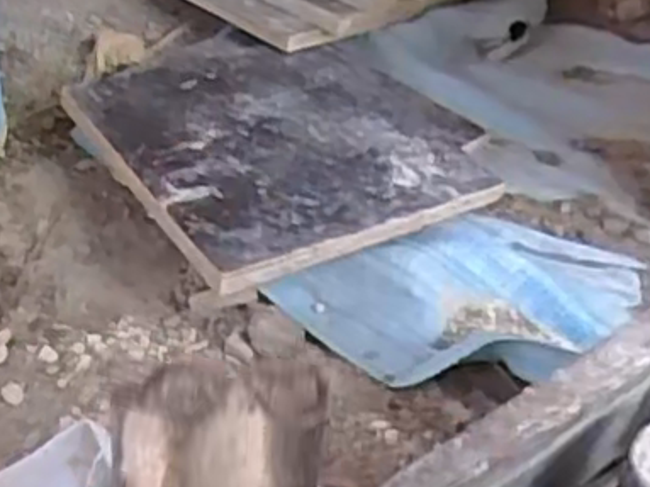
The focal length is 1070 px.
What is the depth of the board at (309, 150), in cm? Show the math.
Edge pixels: (61, 100), (503, 192)
Physical size ≈ 35.9 cm
Size in the image = √((503 − 61)² + (192 − 100)²) = 451 px
Depth = focal length × physical size / size in the image = 1070 × 35.9 / 451 = 85.2 cm
